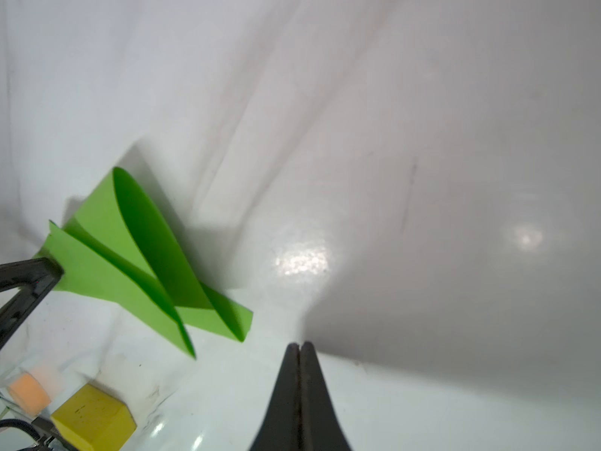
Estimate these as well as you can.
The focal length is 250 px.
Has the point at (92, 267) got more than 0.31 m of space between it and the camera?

no

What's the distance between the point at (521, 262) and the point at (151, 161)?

roughly 0.120 m

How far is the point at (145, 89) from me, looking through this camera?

roughly 0.083 m

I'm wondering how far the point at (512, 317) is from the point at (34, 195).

roughly 0.226 m

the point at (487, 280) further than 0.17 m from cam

no

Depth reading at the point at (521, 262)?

roughly 0.062 m

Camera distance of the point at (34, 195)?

roughly 0.142 m

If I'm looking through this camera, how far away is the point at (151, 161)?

roughly 0.095 m

